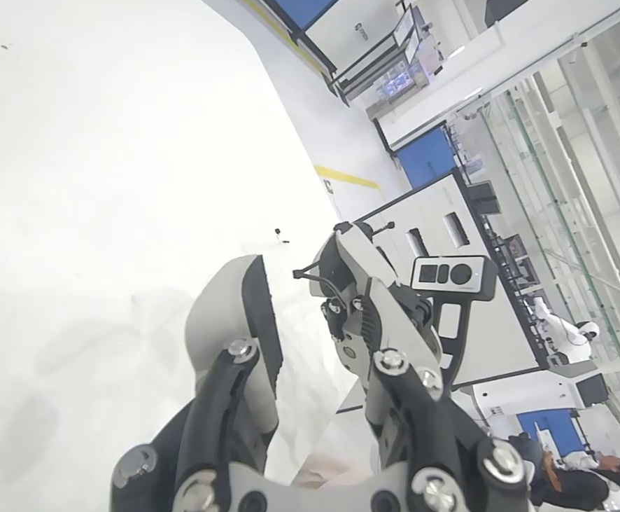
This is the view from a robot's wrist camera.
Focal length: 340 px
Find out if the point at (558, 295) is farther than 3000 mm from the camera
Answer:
Yep
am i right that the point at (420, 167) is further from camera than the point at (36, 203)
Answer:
Yep
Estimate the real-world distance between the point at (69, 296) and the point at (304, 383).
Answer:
207 mm
